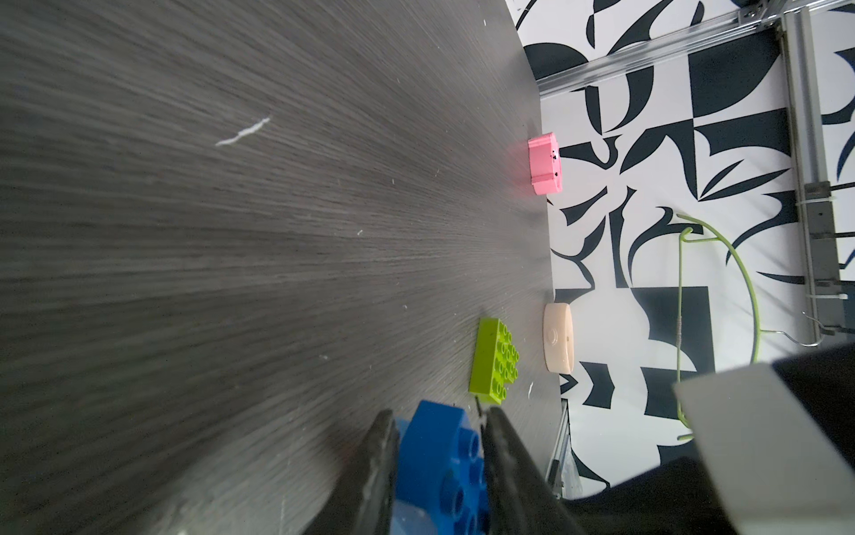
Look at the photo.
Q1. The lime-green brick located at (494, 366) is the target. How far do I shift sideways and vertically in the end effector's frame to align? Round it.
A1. It's 5cm to the right and 11cm down.

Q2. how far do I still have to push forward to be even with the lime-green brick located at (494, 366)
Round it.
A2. 13cm.

